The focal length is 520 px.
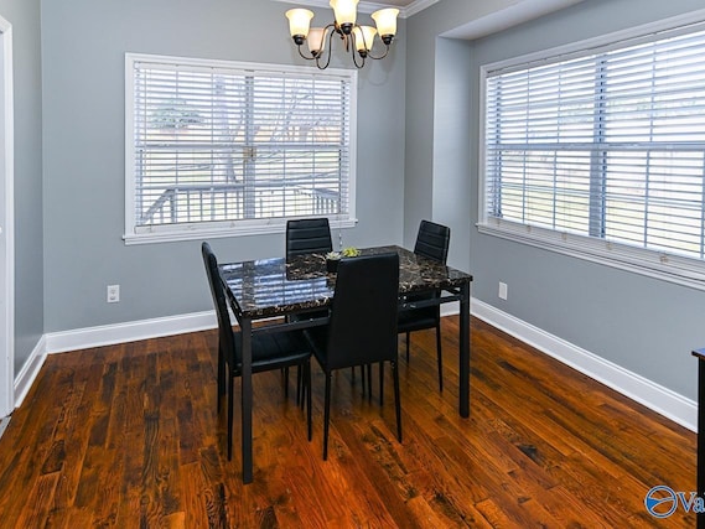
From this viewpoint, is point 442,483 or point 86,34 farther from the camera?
point 86,34

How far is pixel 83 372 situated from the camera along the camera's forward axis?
11.5 ft

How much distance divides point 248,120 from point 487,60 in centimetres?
199

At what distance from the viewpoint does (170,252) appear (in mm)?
4122

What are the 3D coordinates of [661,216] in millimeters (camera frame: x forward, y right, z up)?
(2875, 1727, 270)

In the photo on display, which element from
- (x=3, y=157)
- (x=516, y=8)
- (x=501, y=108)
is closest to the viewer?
(x=3, y=157)

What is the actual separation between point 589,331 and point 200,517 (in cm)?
259

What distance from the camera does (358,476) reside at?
7.61 ft

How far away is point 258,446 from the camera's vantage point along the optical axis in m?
2.57

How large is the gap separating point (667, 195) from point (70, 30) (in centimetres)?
392

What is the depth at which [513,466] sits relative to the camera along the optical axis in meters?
2.38

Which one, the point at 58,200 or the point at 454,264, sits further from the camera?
the point at 454,264

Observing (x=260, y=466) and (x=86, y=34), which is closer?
(x=260, y=466)

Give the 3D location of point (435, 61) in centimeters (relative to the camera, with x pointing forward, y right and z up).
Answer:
(427, 68, 166)

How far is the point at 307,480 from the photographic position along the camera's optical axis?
7.56ft

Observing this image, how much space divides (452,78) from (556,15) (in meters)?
1.03

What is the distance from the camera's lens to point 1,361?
2783mm

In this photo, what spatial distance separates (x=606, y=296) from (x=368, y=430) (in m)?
1.74

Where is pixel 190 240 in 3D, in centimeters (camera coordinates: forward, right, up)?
(417, -128, 19)

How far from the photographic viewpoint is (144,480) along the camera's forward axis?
231 centimetres

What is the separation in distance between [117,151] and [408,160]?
2.41 meters

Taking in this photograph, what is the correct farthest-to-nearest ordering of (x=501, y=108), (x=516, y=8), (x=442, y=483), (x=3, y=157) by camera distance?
(x=501, y=108) → (x=516, y=8) → (x=3, y=157) → (x=442, y=483)

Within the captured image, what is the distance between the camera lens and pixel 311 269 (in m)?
3.03
